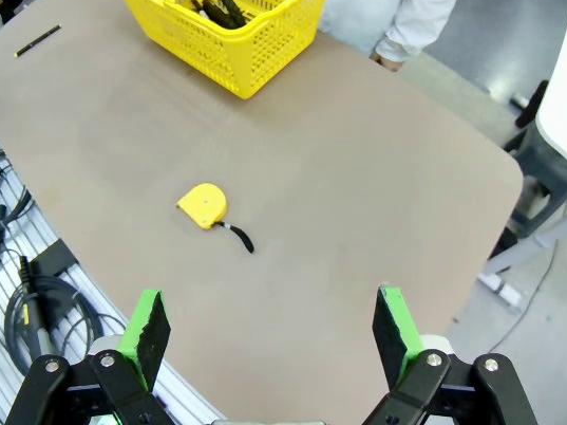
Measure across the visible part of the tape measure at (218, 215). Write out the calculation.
Physical span ≈ 12.2 cm
Edge pixels: (190, 190), (254, 248)
Span in the image = √((254 - 190)² + (248 - 190)²) = 86 px
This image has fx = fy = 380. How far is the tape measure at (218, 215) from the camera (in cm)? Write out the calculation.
Distance from the camera = focal length · physical span / span in the image = 380 · 12.2 / 86 = 53.9 cm
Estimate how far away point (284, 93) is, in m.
0.638
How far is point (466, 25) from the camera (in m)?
1.972
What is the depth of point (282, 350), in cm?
46.5
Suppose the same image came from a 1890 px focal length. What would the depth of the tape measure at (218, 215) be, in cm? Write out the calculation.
Distance from the camera = focal length · physical span / span in the image = 1890 · 12.2 / 86 = 268.1 cm
